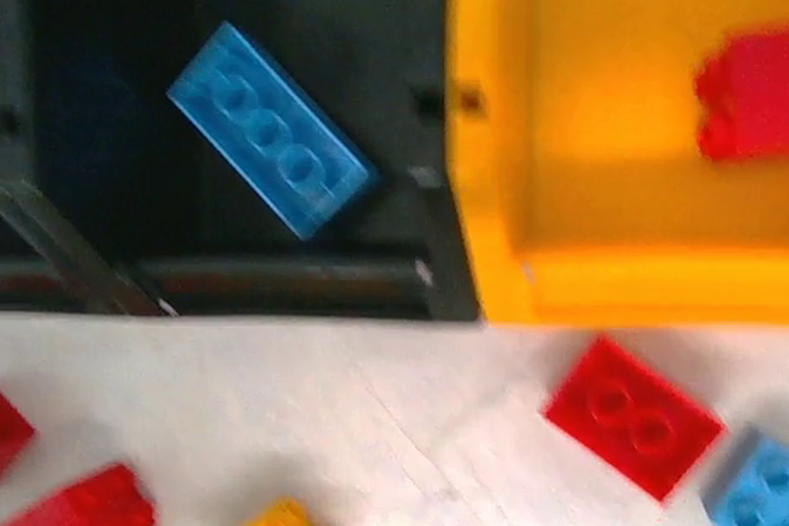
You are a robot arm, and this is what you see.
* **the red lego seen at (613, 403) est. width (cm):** 3
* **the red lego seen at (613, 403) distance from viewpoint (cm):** 21
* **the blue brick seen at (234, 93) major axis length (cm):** 7
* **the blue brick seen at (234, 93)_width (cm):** 3
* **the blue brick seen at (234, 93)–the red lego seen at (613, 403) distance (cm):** 16
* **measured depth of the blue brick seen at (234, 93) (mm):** 217
